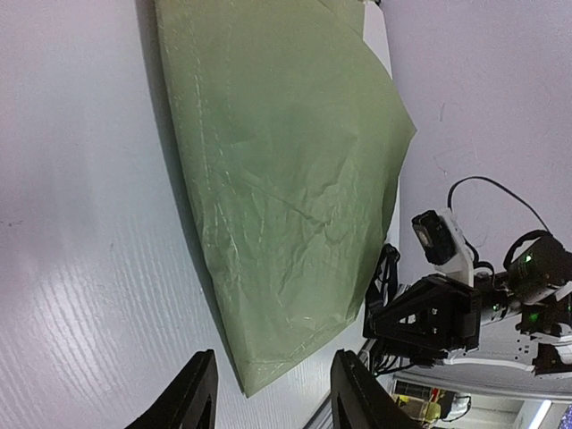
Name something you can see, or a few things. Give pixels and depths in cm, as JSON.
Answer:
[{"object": "olive paper", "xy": [286, 179], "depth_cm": 20.8}]

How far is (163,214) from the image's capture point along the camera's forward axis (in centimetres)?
17.9

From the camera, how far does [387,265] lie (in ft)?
1.933

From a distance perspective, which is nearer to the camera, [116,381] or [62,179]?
[62,179]

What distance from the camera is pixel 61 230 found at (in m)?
0.126

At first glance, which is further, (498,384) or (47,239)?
(498,384)

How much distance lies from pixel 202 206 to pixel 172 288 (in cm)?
5.8

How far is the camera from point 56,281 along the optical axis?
4.85 inches

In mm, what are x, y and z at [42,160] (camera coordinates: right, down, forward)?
(-114, -24, 116)

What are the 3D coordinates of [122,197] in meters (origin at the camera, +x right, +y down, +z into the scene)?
(-0.087, -0.007, 0.156)

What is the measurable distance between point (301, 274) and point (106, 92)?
0.189 m

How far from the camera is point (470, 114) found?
1.895 feet

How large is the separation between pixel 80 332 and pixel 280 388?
9.42 inches

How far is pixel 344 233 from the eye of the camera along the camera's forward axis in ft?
0.826

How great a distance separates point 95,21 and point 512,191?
0.768 meters

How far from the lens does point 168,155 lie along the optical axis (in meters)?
0.179

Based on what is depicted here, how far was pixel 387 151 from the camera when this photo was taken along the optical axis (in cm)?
27.2

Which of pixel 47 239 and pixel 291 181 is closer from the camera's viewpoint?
pixel 47 239
